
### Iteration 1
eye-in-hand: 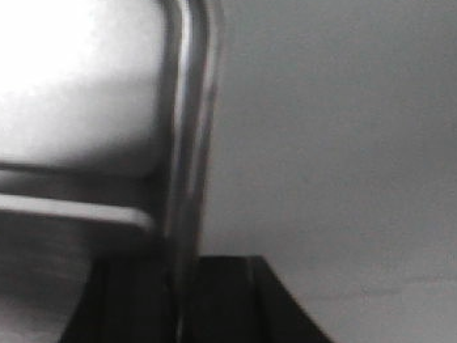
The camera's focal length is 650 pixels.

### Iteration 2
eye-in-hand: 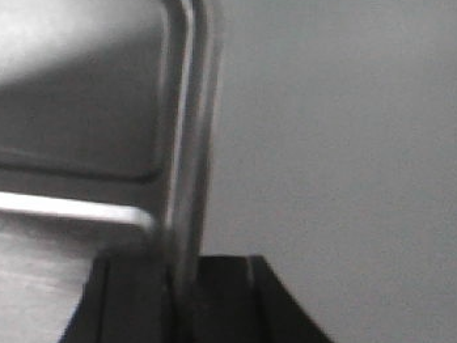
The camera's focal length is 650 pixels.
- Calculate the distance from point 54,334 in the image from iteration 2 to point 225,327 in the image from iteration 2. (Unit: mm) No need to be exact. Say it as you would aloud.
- fifty-nine millimetres
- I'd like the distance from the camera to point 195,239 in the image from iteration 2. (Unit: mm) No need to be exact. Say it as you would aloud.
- one hundred sixteen millimetres
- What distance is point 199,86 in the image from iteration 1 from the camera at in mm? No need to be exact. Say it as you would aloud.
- one hundred seventeen millimetres
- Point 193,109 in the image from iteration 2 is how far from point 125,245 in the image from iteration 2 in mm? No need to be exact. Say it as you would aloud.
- twenty-nine millimetres
